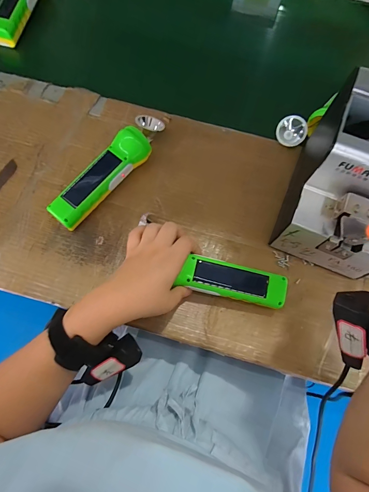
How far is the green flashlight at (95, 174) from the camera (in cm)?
40.5
